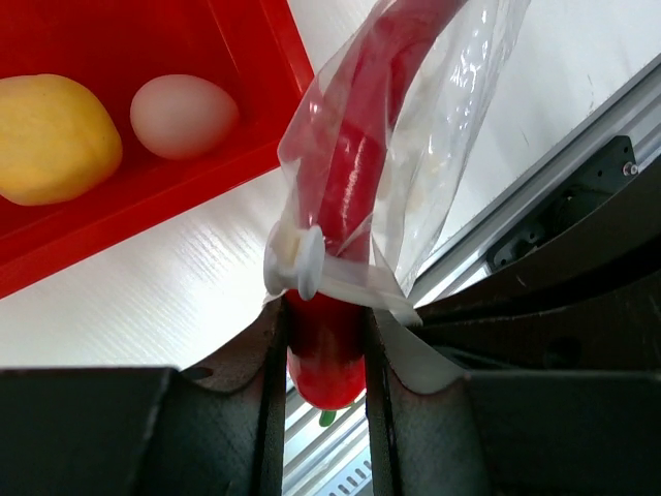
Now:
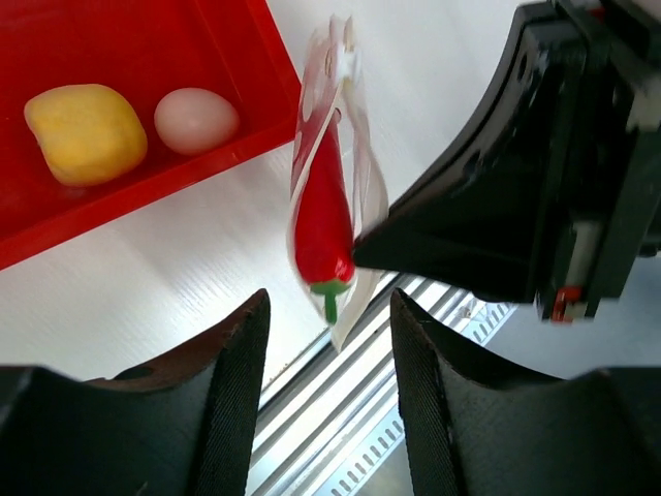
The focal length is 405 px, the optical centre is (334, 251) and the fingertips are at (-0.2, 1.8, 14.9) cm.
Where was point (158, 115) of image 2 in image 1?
[135, 109]
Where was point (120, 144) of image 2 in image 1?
[82, 158]
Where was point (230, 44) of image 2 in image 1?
[228, 14]
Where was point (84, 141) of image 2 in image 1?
[33, 159]
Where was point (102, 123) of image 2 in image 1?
[57, 135]
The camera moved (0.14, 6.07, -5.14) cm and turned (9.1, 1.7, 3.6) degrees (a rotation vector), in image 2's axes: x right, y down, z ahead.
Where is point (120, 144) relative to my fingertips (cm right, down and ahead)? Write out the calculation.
Same point in image 1: (82, 158)
Lens distortion: small
Corrected for the turn = (82, 158) rotated by (-9.1, -1.7, -3.6) degrees = (67, 239)
Disparity in y = 239 − 144 = 95 px
Pixels from centre = 239 − 251 = -12 px
Depth = (focal length × move down − pixels from centre × move ahead) / disparity = (405 × 6.07 − (-12) × (-5.14)) / 95 = (2458.35 − 61.68) / 95 = 2396.67 / 95 = 25.2 cm
Right of the camera ≈ -13.4 cm
Down from the camera ≈ -6.8 cm
From the fingertips = (right, down, depth) − fingertips = (-13.4, -6.8, 25.2) − (-0.2, 1.8, 14.9) = (-13.2, -8.6, 10.3) cm
Between the fingers? no
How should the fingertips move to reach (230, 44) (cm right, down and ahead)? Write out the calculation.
Same point in image 1: (228, 14)
Lens distortion: small
Corrected for the turn = (228, 14) rotated by (-9.1, -1.7, -3.6) degrees = (212, 99)
Disparity in y = 99 − 44 = 55 px
Pixels from centre = 99 − 251 = -152 px
Depth = (focal length × move down − pixels from centre × move ahead) / disparity = (405 × 6.07 − (-152) × (-5.14)) / 55 = (2458.35 − 781.28) / 55 = 1677.07 / 55 = 30.5 cm
Right of the camera = (x − centre x) × depth / focal length = (230 − 334) × 30.5 / 405 = -7.8 cm
Down from the camera = (y − centre y) × depth / focal length = (44 − 251) × 30.5 / 405 = -15.6 cm
From the fingertips = (right, down, depth) − fingertips = (-7.8, -15.6, 30.5) − (-0.2, 1.8, 14.9) = (-7.6, -17.4, 15.6) cm
Between the fingers? no
